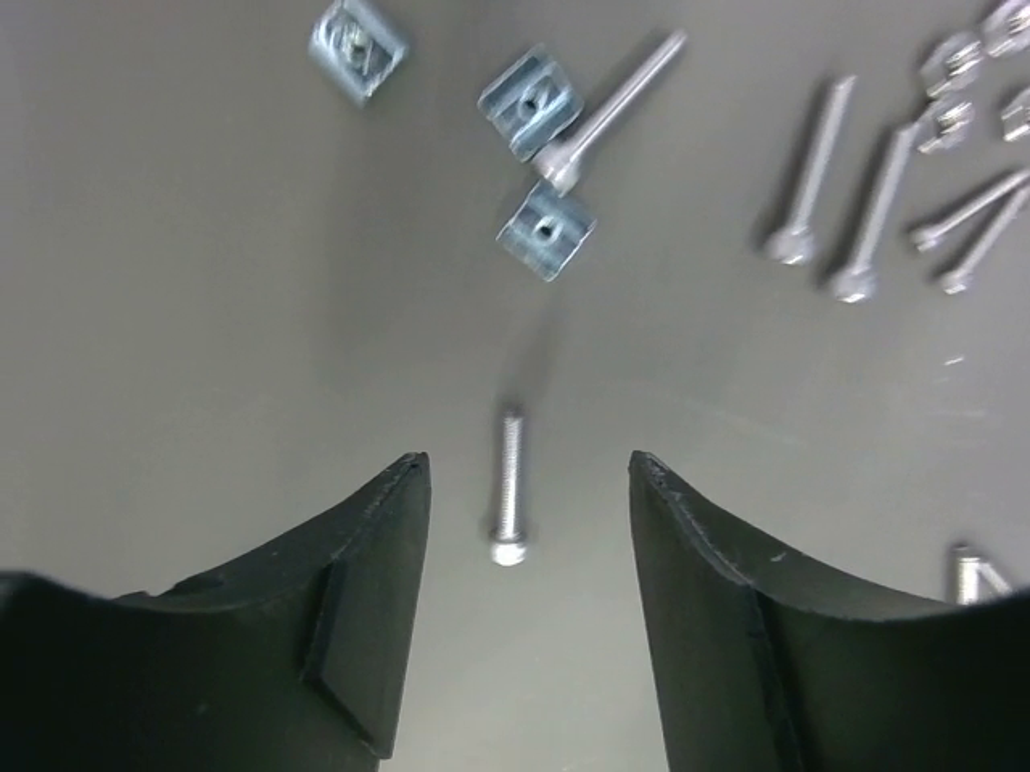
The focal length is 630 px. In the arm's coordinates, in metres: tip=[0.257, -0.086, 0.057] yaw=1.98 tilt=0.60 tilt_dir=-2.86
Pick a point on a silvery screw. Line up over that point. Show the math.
Silvery screw: at (792, 245)
Where the gripper would land: (516, 410)
Offset right in the picture ≈ 0.080 m
Offset up in the picture ≈ 0.048 m
Picture right, in the arm's axes = (cos(yaw), sin(yaw)) = (cos(1.98), sin(1.98)) = (-0.398, 0.917)
Picture up, in the arm's axes = (-sin(yaw), cos(yaw)) = (-0.917, -0.398)
Move = offset right × picture right + offset up × picture up = 0.080 × (-0.398, 0.917) + 0.048 × (-0.917, -0.398) = (-0.076, 0.054) m
New position = tip + move = (0.257, -0.086) + (-0.076, 0.054) = (0.181, -0.032) m
Distance to move = √((-0.076)² + 0.054²) = 0.093 m
Lined up to begin with (within 0.02 m)? 0.093 ≥ 0.02, so no
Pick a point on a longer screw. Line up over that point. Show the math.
Longer screw: at (559, 161)
Where the gripper would land: (516, 410)
Offset right in the picture ≈ 0.012 m
Offset up in the picture ≈ 0.071 m
Picture right, in the arm's axes = (cos(yaw), sin(yaw)) = (cos(1.98), sin(1.98)) = (-0.398, 0.917)
Picture up, in the arm's axes = (-sin(yaw), cos(yaw)) = (-0.917, -0.398)
Move = offset right × picture right + offset up × picture up = 0.012 × (-0.398, 0.917) + 0.071 × (-0.917, -0.398) = (-0.070, -0.017) m
New position = tip + move = (0.257, -0.086) + (-0.070, -0.017) = (0.187, -0.103) m
Distance to move = √((-0.070)² + (-0.017)²) = 0.072 m
Lined up to begin with (within 0.02 m)? 0.072 ≥ 0.02, so no
